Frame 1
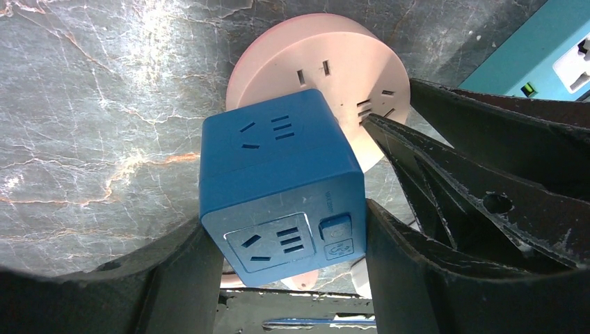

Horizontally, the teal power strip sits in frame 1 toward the right.
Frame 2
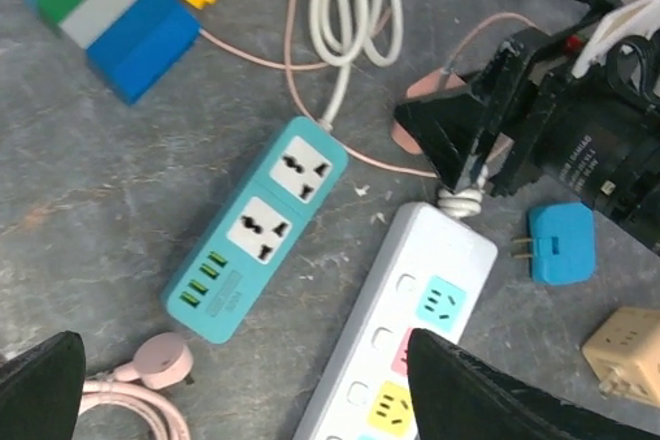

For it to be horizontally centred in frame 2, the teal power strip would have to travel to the right.
